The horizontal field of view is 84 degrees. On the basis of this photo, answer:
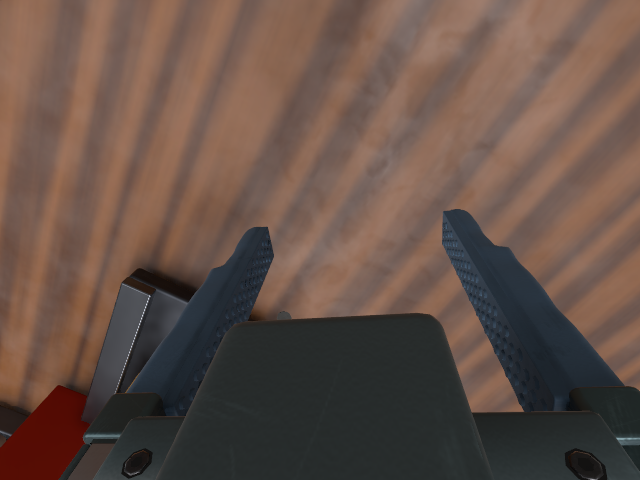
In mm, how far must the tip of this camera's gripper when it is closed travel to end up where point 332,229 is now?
158

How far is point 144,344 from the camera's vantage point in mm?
380

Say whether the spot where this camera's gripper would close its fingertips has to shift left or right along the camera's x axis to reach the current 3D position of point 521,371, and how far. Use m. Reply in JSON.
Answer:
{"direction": "right", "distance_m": 0.031}

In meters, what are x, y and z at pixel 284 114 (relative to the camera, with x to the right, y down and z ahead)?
(-0.029, -0.101, 0.284)

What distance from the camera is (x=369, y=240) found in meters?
0.33

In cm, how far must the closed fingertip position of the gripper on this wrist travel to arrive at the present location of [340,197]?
14.7

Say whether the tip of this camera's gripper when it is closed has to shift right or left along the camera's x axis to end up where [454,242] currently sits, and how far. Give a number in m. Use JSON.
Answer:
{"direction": "right", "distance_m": 0.037}

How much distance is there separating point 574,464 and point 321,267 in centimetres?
29.8

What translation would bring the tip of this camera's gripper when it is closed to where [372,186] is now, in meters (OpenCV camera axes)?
(0.029, -0.044, 0.136)

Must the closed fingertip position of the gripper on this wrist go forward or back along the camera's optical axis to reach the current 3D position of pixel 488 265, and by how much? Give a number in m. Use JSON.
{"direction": "back", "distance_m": 0.054}

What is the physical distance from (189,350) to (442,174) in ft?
0.84

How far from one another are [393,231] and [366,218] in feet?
0.09

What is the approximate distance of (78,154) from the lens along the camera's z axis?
314 millimetres

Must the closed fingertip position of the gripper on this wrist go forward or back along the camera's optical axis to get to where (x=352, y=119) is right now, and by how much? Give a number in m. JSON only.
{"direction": "forward", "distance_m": 0.113}

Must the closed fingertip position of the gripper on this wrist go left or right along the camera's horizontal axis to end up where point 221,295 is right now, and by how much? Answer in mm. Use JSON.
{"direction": "left", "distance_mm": 49}

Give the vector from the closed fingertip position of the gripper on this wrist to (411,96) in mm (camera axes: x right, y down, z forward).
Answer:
(54, -107, 102)

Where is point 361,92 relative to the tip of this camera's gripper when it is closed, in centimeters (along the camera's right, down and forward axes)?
(1.6, -11.1, 10.3)

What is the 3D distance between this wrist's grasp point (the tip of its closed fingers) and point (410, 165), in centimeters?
15.1

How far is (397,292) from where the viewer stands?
0.35 metres

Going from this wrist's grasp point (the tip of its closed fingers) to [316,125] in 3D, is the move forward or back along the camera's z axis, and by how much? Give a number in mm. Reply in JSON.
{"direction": "forward", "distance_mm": 117}
